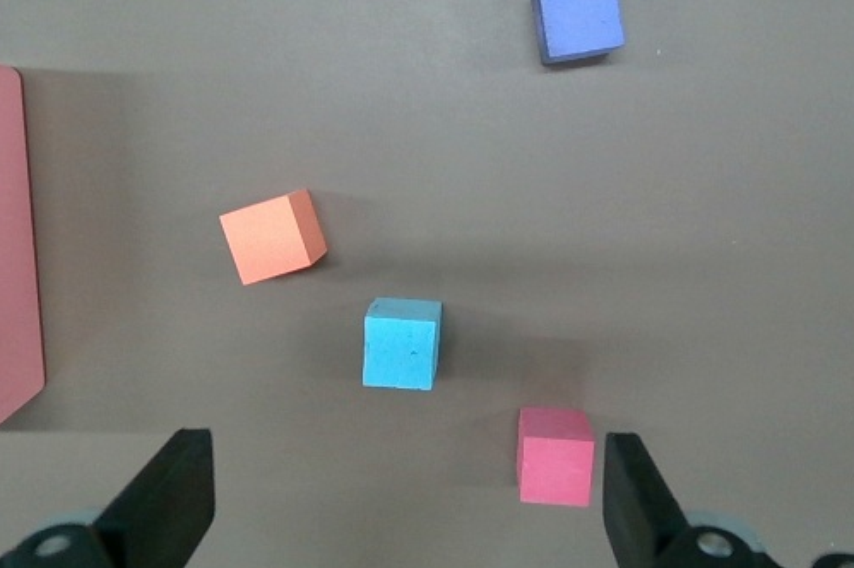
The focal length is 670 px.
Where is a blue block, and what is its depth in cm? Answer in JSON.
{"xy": [401, 325], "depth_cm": 53.7}
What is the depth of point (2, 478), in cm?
63.8
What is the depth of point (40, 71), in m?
0.585
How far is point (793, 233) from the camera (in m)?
0.579
